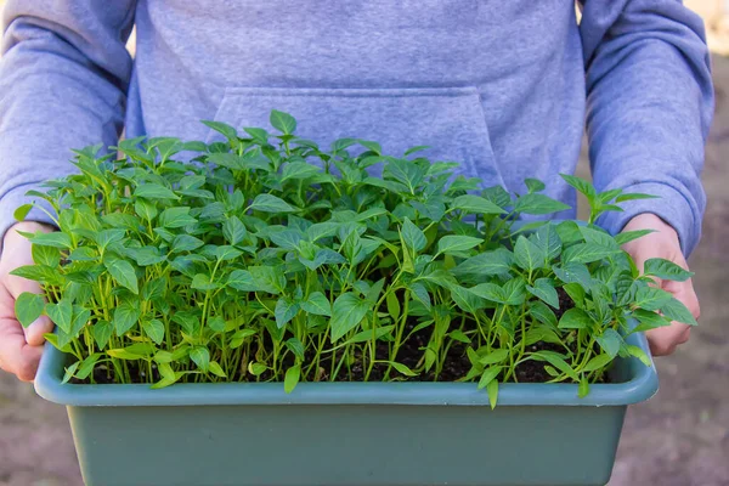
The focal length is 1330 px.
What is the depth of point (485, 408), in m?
0.994
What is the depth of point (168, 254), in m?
1.027
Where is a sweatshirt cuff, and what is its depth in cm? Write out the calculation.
Position in the image: (661, 209)
Edges: (603, 214), (700, 221)
Size in the image = sqrt((700 - 603)**2 + (221 - 214)**2) = 97 px
Physical size ~ 8.9 cm
Depth = focal length * physical size / size in the image = 1330 * 8.9 / 97 = 122.0 cm
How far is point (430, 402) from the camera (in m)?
0.975
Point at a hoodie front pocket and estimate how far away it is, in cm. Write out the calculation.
Position in the image: (378, 122)
Edges: (222, 100), (487, 136)
Size in the image = sqrt((487 - 222)**2 + (136 - 100)**2) = 267 px
Physical size ~ 25.9 cm
Depth = focal length * physical size / size in the image = 1330 * 25.9 / 267 = 129.0 cm
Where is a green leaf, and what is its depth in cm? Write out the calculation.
Position in the image: (486, 264)
Edges: (452, 271), (513, 256)
Size in the image = sqrt((513 - 452)**2 + (271 - 256)**2) = 63 px
Physical size ~ 4.8 cm
Depth = focal length * physical size / size in the image = 1330 * 4.8 / 63 = 101.3 cm
